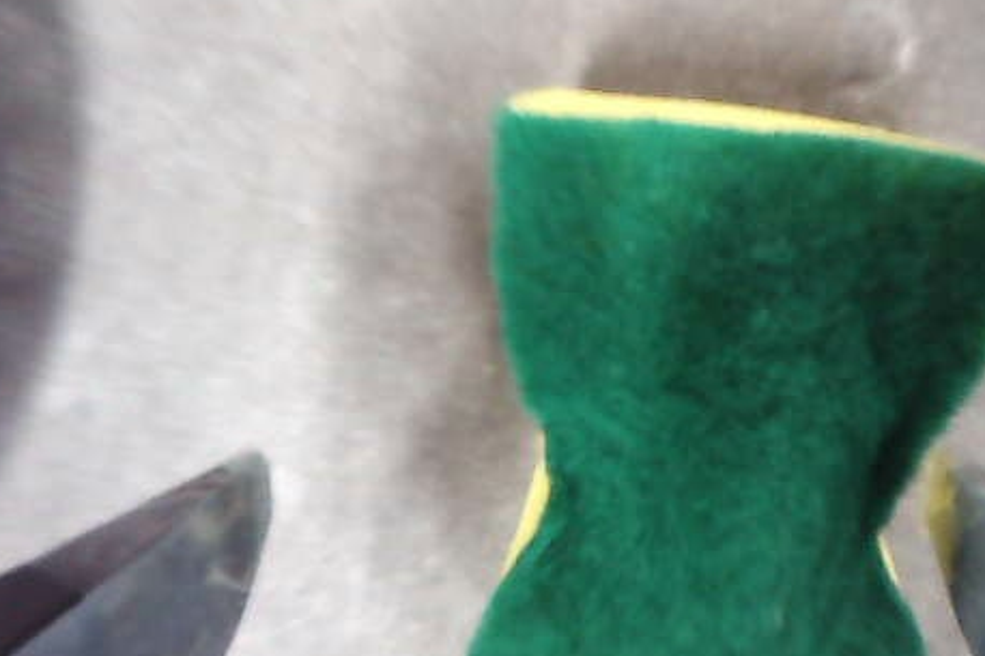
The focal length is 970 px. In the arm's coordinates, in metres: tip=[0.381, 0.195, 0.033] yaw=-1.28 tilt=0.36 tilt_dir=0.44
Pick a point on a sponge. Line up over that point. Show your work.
Sponge: pixel (747, 424)
Where the gripper would land: (601, 476)
Offset right in the picture: about 0.019 m
Offset up in the picture: about 0.010 m
Picture right, in the arm's axes = (cos(yaw), sin(yaw)) = (cos(-1.28), sin(-1.28)) = (0.287, -0.958)
Picture up, in the arm's axes = (-sin(yaw), cos(yaw)) = (0.958, 0.287)
Move = offset right * picture right + offset up * picture up = 0.019 * (0.287, -0.958) + 0.010 * (0.958, 0.287) = (0.015, -0.015) m
Target = tip + move = (0.381, 0.195) + (0.015, -0.015) = (0.396, 0.180) m
Length of the move = sqrt(0.015^2 + (-0.015)^2) = 0.021 m
Lined up already (within 0.02 m)? 0.021 >= 0.02, so no
